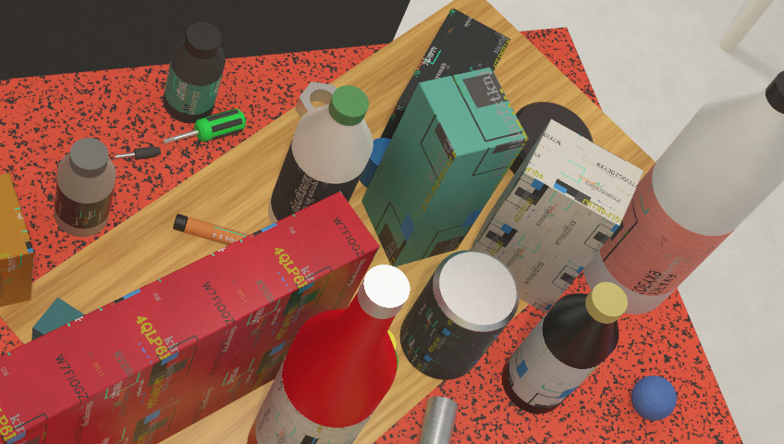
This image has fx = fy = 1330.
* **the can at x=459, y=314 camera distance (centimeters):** 106.0
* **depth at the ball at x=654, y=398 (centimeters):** 115.7
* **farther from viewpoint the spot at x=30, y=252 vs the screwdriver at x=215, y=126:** screwdriver at x=215, y=126
